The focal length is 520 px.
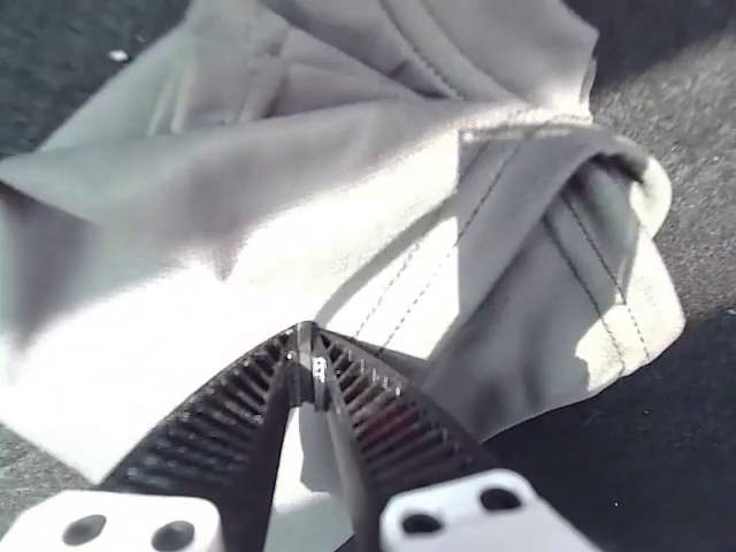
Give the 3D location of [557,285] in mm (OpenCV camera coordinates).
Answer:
(64, 5, 166)

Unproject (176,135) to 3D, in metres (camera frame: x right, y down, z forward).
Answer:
(-0.048, -0.035, 0.139)

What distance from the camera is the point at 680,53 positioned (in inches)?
5.02

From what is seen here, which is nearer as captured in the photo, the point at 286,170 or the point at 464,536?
the point at 464,536

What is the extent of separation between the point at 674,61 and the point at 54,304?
17.9 cm

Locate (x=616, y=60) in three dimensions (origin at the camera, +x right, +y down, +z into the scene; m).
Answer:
(0.064, -0.051, 0.129)

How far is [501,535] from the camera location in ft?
0.27

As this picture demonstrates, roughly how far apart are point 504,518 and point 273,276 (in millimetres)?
94

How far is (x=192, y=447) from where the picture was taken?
10.4 cm

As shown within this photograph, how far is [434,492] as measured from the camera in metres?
0.09

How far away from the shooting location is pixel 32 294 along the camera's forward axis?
15.2cm

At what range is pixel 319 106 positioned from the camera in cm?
14.4

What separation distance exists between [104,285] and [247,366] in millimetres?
54

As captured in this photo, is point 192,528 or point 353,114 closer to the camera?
point 192,528

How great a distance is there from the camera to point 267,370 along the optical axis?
0.13m

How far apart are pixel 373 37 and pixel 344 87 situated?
0.01 meters

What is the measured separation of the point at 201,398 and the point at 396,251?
0.07m

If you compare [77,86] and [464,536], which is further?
[77,86]

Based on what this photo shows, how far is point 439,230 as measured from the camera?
0.512 ft

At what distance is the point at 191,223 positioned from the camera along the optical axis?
0.479 feet

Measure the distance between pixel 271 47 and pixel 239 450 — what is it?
100 millimetres
